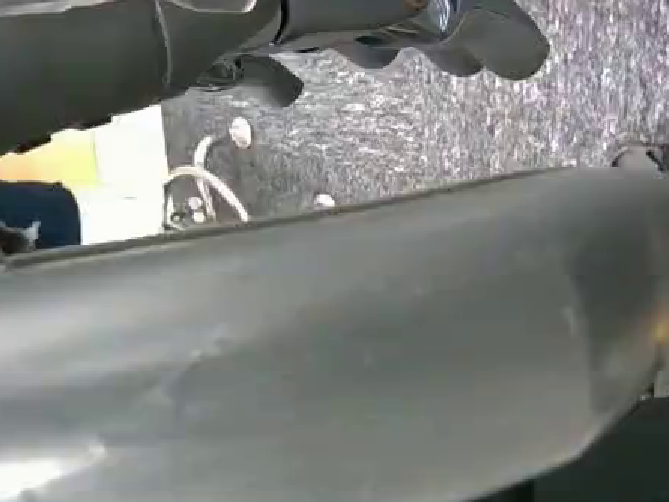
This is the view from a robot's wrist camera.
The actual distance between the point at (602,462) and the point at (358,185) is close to 65.2 cm.
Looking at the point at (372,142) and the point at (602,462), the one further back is the point at (372,142).
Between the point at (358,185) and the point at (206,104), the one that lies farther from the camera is the point at (206,104).
